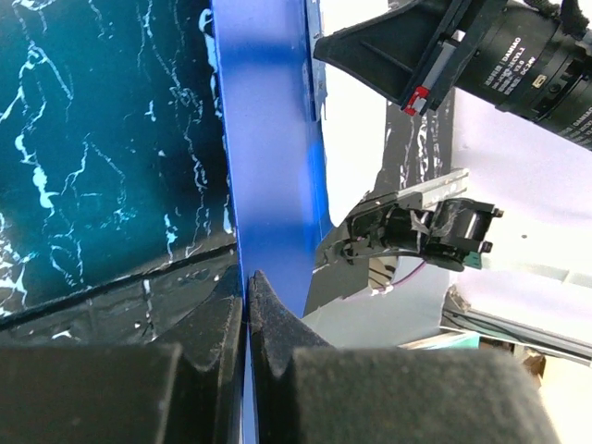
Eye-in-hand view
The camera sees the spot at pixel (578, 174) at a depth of 0.698 meters.
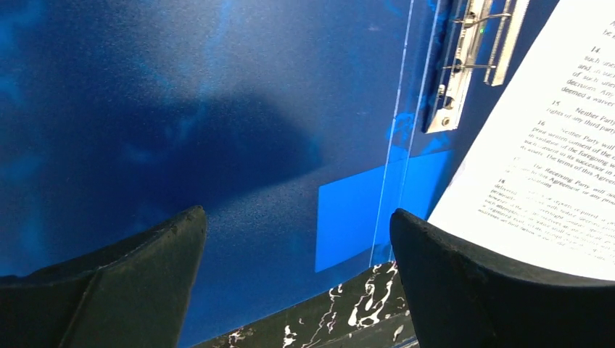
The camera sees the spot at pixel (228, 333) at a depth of 0.220 meters.
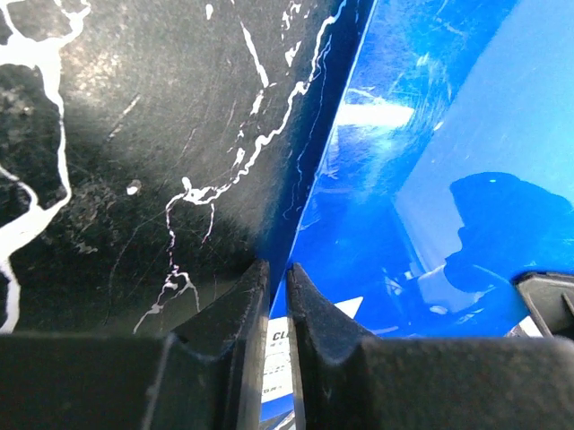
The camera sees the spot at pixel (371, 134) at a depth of 0.134 meters.
